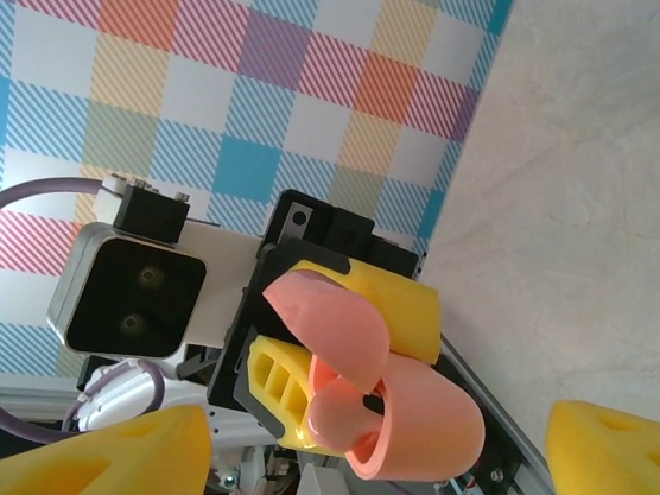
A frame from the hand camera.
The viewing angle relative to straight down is 74 degrees.
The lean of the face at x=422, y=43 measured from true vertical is 0 degrees.
